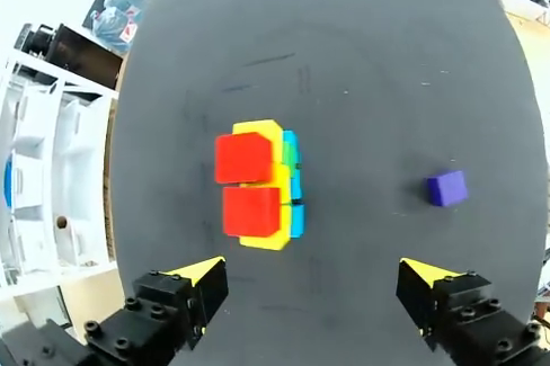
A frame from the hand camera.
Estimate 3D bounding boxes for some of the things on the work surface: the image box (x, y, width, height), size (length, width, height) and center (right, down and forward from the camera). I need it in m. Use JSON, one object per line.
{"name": "purple cube", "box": [427, 170, 41, 37], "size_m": [0.035, 0.032, 0.031], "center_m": [0.168, 0.007, 0.193]}

